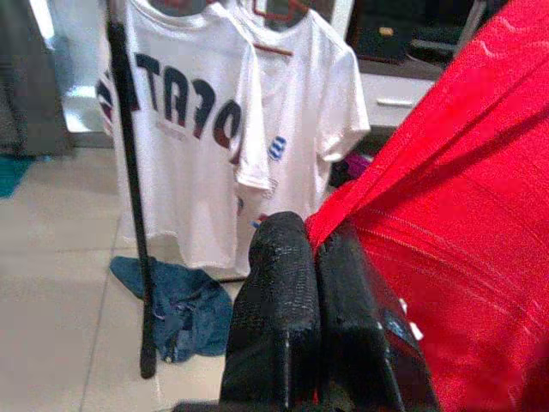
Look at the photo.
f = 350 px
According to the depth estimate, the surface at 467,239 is 11.0cm from the camera.
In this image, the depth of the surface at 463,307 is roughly 11.4cm.
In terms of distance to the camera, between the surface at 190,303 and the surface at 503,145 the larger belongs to the surface at 190,303.
